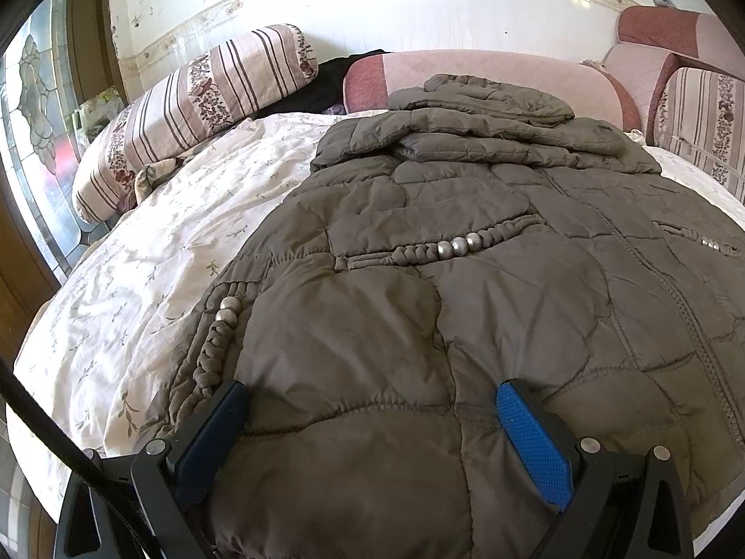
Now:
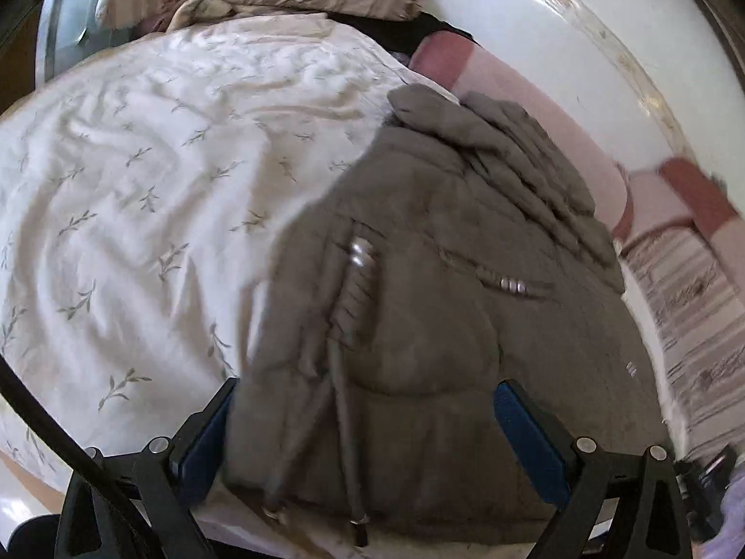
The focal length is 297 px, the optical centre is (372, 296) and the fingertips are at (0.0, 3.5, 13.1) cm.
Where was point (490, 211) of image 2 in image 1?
[421, 184]
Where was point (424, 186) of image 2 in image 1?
[316, 209]
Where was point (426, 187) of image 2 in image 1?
[320, 209]
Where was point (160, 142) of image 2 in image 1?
[132, 294]
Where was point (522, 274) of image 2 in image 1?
[476, 223]
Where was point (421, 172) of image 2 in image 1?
[312, 198]
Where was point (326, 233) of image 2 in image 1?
[203, 306]
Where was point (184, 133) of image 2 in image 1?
[143, 281]
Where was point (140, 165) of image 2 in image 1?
[120, 317]
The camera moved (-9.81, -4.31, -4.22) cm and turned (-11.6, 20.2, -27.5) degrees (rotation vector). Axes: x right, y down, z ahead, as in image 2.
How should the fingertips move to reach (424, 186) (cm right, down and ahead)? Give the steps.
Match in image 1: (316, 209)
Lens distortion: small
With the camera's turn undone = (316, 209) rotated by (11.6, -20.2, 27.5) degrees = (264, 77)
Disparity in x = 264 - 424 = -160 px
Pixels from centre = 264 - 372 = -108 px
Depth = (focal length * move right - pixels from centre * move ahead) / disparity = (297 * (-9.81) - (-108) * (-4.22)) / (-160) = (-2913.57 - 455.76) / (-160) = -3369.33 / (-160) = 21.1 cm
Right of the camera: about 3.9 cm
Down from the camera: about -8.3 cm
Offset = (right, down, depth) - fingertips = (3.9, -8.3, 21.1) - (0.0, 3.5, 13.1) = (3.9, -11.8, 8.0) cm
Would closing now pinch that exact spot? no
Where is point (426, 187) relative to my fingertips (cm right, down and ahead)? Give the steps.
Match in image 1: (320, 209)
Lens distortion: small
With the camera's turn undone = (320, 209) rotated by (11.6, -20.2, 27.5) degrees = (269, 80)
Disparity in x = 269 - 426 = -157 px
Pixels from centre = 269 - 372 = -103 px
Depth = (focal length * move right - pixels from centre * move ahead) / disparity = (297 * (-9.81) - (-103) * (-4.22)) / (-157) = (-2913.57 - 434.66) / (-157) = -3348.23 / (-157) = 21.3 cm
Right of the camera: about 4.1 cm
Down from the camera: about -8.3 cm
Offset = (right, down, depth) - fingertips = (4.1, -8.3, 21.3) - (0.0, 3.5, 13.1) = (4.1, -11.8, 8.2) cm
Would closing now pinch that exact spot? no
